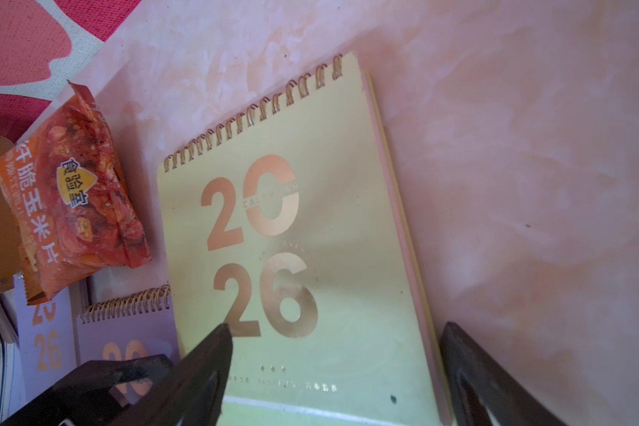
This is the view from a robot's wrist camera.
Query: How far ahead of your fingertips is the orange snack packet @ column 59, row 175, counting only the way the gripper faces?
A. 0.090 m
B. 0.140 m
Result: A
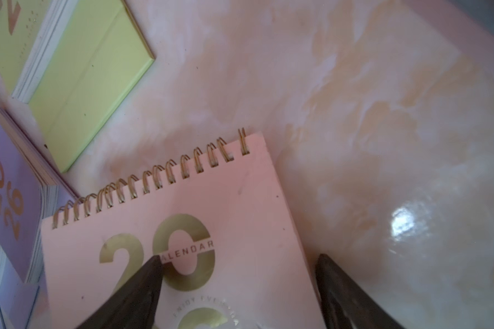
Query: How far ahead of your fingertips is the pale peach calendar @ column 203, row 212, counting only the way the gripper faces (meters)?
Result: 0.011 m
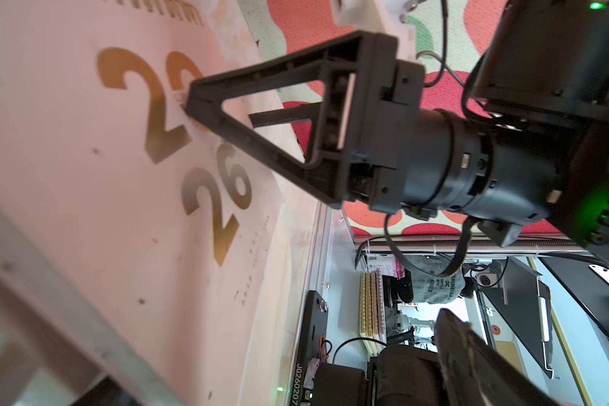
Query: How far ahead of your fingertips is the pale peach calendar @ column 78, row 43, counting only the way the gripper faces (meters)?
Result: 0.020 m
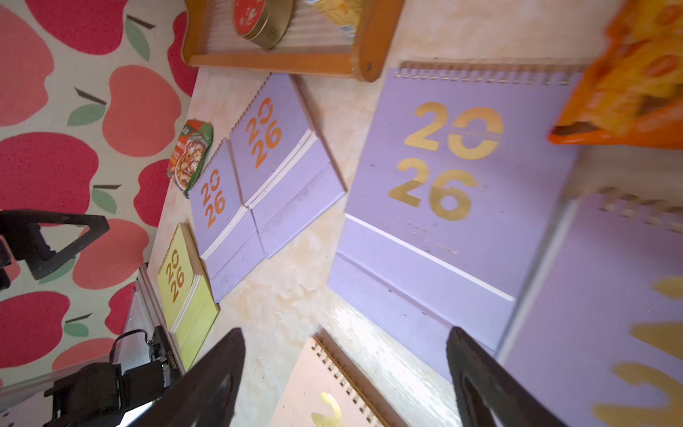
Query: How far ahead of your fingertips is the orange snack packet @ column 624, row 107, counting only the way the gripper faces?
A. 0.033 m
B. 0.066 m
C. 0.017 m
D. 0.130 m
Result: B
